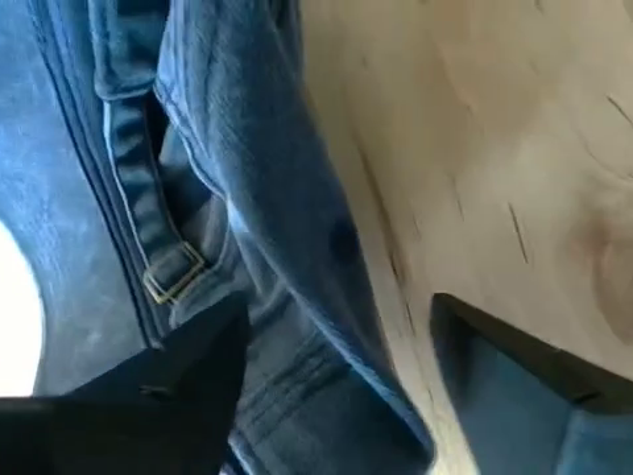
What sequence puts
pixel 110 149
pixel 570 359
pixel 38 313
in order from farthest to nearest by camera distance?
1. pixel 38 313
2. pixel 110 149
3. pixel 570 359

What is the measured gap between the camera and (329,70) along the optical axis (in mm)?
152

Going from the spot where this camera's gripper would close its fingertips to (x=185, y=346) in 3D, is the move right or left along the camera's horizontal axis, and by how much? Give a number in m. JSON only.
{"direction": "left", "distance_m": 0.031}

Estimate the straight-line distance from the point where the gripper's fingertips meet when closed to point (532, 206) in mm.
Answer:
60

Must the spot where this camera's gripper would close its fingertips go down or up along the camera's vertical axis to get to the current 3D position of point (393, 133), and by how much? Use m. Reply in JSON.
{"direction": "up", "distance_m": 0.054}

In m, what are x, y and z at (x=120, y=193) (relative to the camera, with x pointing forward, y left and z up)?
(0.141, 0.065, 0.015)

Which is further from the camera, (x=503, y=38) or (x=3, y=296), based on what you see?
(x=3, y=296)

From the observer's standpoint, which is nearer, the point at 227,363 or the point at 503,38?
the point at 227,363

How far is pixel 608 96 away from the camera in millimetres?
114

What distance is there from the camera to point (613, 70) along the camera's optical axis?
11.4cm

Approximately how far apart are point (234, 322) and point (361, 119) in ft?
0.29

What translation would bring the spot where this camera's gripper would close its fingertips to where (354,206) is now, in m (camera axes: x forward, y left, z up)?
(0.035, -0.004, 0.031)

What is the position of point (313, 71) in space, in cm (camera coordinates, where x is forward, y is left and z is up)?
(15.5, 0.1, 6.0)

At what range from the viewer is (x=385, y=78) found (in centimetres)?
14.2

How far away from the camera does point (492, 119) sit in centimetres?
12.6

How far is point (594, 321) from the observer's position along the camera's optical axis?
4.41 inches

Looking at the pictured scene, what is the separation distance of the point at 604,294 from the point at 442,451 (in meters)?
0.06

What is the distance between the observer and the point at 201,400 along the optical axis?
0.227 feet

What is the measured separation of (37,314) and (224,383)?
0.627 ft

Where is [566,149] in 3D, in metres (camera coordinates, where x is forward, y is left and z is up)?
(0.117, -0.068, 0.024)

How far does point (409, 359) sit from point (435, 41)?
0.329ft

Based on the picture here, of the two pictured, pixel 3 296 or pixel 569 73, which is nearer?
pixel 569 73

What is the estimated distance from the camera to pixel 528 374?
69mm

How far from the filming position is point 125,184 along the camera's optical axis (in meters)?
0.14

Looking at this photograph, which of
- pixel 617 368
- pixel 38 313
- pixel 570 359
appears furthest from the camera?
pixel 38 313

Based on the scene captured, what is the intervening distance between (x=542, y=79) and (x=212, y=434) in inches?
4.87
